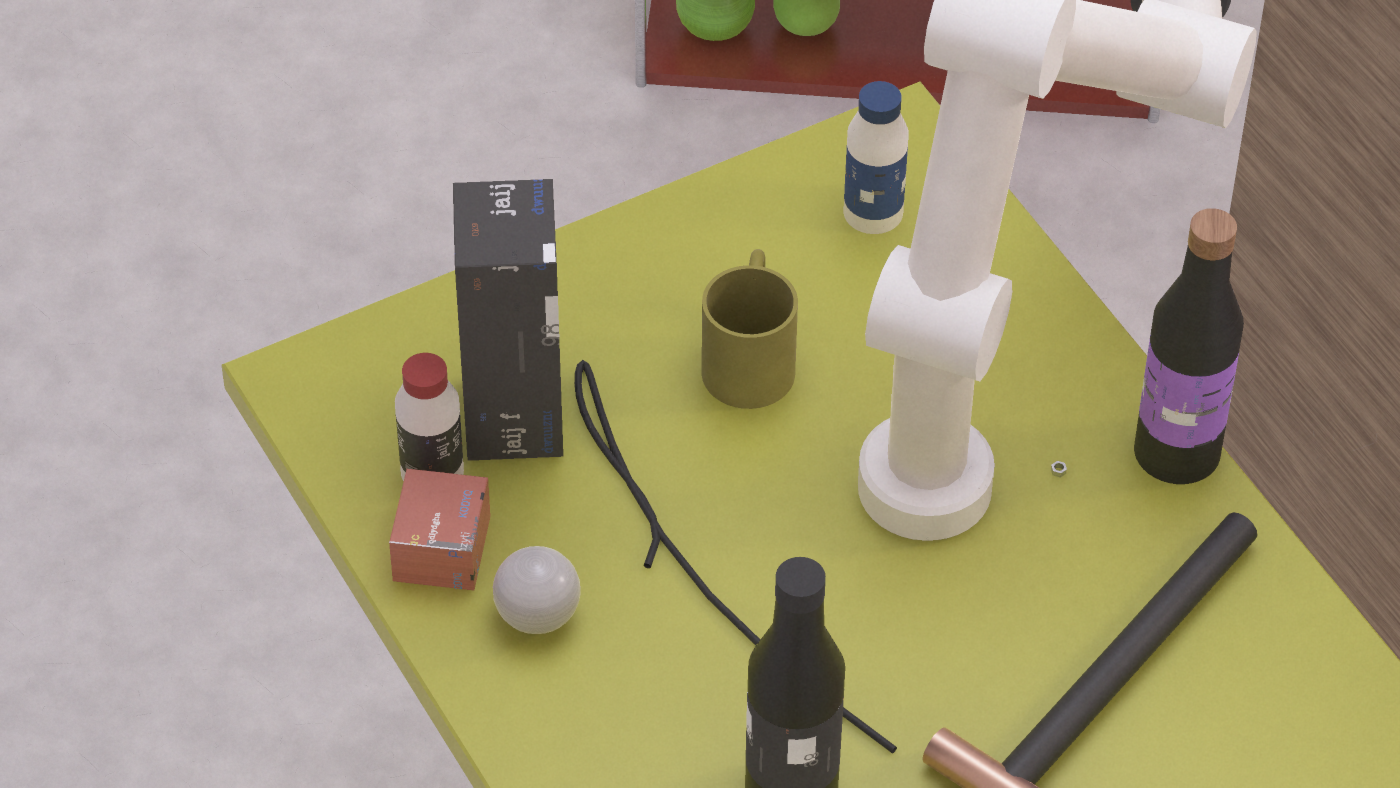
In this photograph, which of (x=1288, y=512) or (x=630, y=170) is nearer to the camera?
(x=1288, y=512)

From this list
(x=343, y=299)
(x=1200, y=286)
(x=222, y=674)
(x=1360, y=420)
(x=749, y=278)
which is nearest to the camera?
(x=1200, y=286)

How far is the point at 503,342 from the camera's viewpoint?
2540 millimetres

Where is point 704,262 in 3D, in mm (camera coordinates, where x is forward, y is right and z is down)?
(2753, 3, -95)

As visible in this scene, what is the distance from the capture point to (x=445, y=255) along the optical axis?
3841 mm

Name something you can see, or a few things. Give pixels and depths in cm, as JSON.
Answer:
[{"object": "box", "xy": [508, 318], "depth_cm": 252.2}, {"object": "bottle", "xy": [1192, 359], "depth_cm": 252.4}]

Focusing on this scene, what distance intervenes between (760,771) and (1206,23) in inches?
23.23

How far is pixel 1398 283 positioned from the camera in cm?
302.7

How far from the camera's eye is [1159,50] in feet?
8.187

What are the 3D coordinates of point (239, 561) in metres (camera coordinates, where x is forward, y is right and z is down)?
(3.593, -0.433, 0.157)

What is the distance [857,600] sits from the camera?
256.0cm

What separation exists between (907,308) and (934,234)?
5.3 centimetres

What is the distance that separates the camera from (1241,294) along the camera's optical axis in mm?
3275

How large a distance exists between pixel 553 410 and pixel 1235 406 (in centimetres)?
95.8

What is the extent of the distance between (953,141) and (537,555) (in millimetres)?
391

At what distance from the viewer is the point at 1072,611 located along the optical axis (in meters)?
2.555

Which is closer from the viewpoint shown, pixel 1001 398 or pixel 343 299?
pixel 1001 398

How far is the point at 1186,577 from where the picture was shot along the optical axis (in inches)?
100.09
